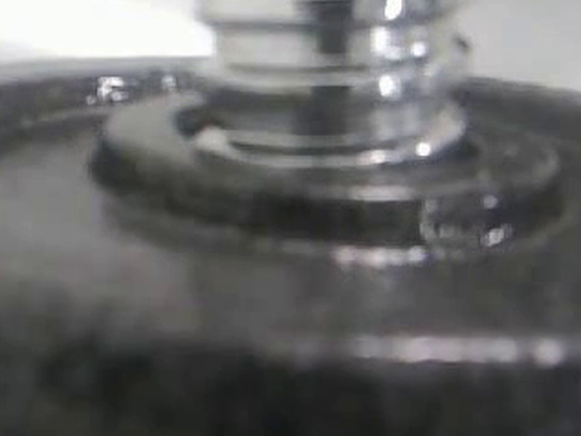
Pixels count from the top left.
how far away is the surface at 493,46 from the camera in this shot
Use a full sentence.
Looking through the camera, the surface at 493,46 is about 0.178 meters away.

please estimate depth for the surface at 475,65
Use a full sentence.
The surface at 475,65 appears at a camera distance of 0.178 meters.

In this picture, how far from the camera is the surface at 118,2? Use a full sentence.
The camera is separated from the surface at 118,2 by 0.188 meters.

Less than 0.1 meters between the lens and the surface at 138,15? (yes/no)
No.

